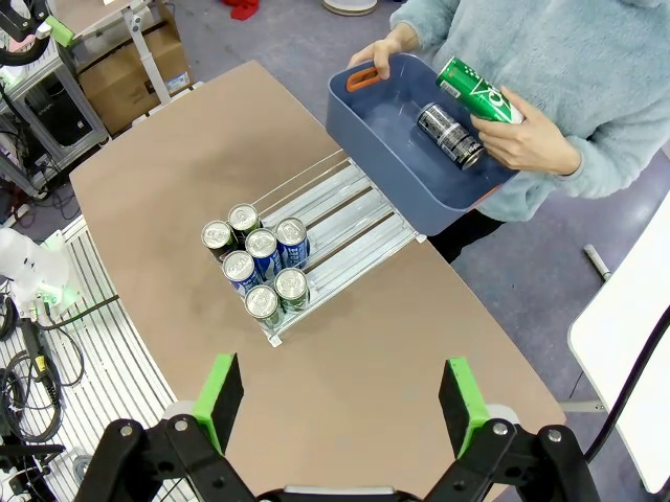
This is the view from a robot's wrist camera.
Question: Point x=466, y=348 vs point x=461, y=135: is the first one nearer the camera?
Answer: No

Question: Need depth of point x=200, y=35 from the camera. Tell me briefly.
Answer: The camera sees point x=200, y=35 at a depth of 214.6 cm.

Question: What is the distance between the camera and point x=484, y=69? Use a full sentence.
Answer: The distance from the camera to point x=484, y=69 comes out to 56.5 cm.

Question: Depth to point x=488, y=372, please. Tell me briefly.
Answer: The distance between the lens and point x=488, y=372 is 68.6 cm.

